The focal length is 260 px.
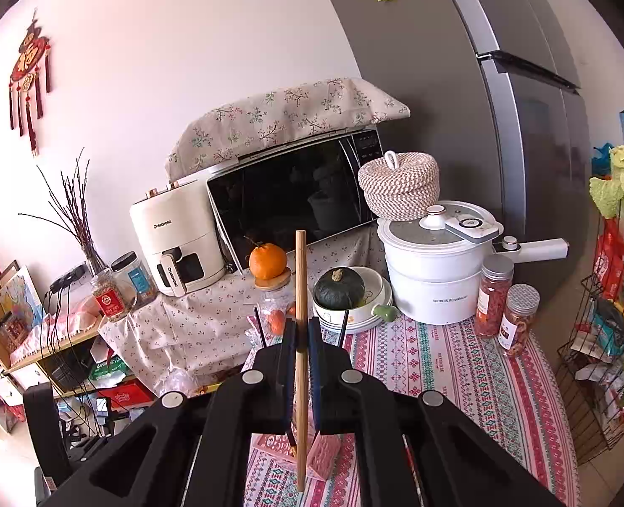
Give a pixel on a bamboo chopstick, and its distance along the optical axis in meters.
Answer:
[301,280], 0.132 meters

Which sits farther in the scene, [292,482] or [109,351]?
[109,351]

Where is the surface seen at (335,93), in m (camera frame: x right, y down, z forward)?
(0.058, -0.382, 0.533)

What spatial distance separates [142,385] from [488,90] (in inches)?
57.07

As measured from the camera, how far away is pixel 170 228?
1.965 ft

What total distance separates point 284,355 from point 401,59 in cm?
83.6

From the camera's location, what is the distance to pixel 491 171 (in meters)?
0.493

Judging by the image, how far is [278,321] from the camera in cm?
56.2

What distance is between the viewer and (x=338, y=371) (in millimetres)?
81

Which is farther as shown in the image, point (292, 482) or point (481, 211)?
point (481, 211)

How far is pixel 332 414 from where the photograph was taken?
63 millimetres

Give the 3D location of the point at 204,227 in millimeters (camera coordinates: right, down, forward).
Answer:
(-293, -74, 664)

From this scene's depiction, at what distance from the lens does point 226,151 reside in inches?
19.58

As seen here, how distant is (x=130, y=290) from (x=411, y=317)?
2.493ft

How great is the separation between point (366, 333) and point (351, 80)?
591 millimetres

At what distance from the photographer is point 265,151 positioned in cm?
56.3

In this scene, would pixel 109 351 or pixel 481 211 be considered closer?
pixel 481 211

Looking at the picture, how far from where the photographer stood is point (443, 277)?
384 millimetres
